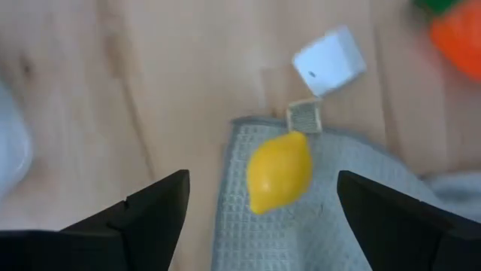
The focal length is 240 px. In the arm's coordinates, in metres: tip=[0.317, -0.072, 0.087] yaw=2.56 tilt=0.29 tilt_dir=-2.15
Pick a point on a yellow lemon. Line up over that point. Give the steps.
Yellow lemon: pixel (279, 172)
Where the gripper would land: (256, 156)
Gap right in the image ≈ 0.017 m
Gap up in the image ≈ -0.011 m
Image right, in the arm's axes = (cos(yaw), sin(yaw)) = (cos(2.56), sin(2.56)) = (-0.836, 0.549)
Image up, in the arm's axes = (-sin(yaw), cos(yaw)) = (-0.549, -0.836)
Move = gap right × image right + gap up × image up = 0.017 × (-0.836, 0.549) + (-0.011) × (-0.549, -0.836) = (-0.008, 0.019) m
Target = tip + move = (0.317, -0.072) + (-0.008, 0.019) = (0.309, -0.053) m
Length of the move = √((-0.008)² + 0.019²) = 0.021 m
Lined up already (within 0.02 m)? 0.021 ≥ 0.02, so no
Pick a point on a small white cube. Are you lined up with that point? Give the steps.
Small white cube: pixel (329, 62)
Where the gripper would land: (256, 156)
Gap right in the image ≈ 0.067 m
Gap up in the image ≈ 0.080 m
Image right, in the arm's axes = (cos(yaw), sin(yaw)) = (cos(2.56), sin(2.56)) = (-0.836, 0.549)
Image up, in the arm's axes = (-sin(yaw), cos(yaw)) = (-0.549, -0.836)
Move = gap right × image right + gap up × image up = 0.067 × (-0.836, 0.549) + 0.080 × (-0.549, -0.836) = (-0.100, -0.030) m
Target = tip + move = (0.317, -0.072) + (-0.100, -0.030) = (0.217, -0.102) m
Length of the move = √((-0.100)² + (-0.030)²) = 0.104 m
Lined up (within 0.02 m)? 0.104 ≥ 0.02, so no
